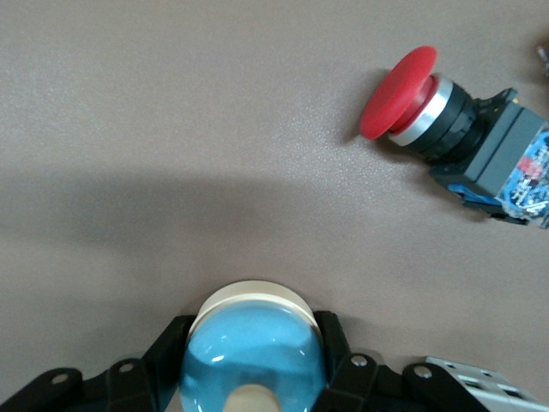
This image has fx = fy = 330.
Input: Say which is more distant from the camera: the held bell near (253,344) or the point at (483,263).
Output: point at (483,263)
Input: Say which is more distant from the camera: the point at (506,199) or the point at (381,53).
Output: point at (381,53)
Input: Say which is more distant from the camera: the point at (438,100) or the point at (234,161).
Output: point at (234,161)
Input: Where along the depth axis is the point at (15,15), counting from the camera (cm)?
Output: 14
Input: 27 cm — is the point at (471,296) closer than that to the camera?
Output: Yes
Input: What is the direct line distance between the held bell near (253,344) and the point at (234,161) (cm)?
Output: 7
Input: Could you tell me how far apart the point at (438,100) and the point at (506,199) really are (cm)?
Output: 4
